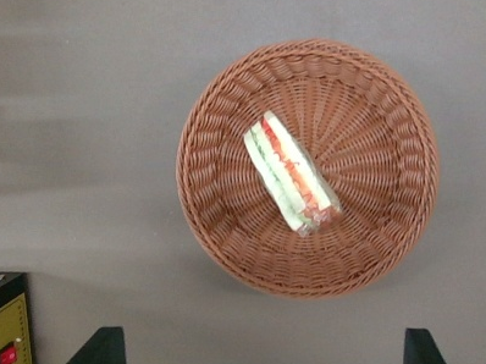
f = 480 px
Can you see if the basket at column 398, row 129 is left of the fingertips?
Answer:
No
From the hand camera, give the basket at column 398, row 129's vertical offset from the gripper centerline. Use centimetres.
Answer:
5.1 centimeters up
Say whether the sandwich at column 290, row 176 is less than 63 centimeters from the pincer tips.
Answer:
Yes
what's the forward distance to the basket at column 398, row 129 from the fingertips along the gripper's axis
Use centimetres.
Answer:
About 39.5 centimeters
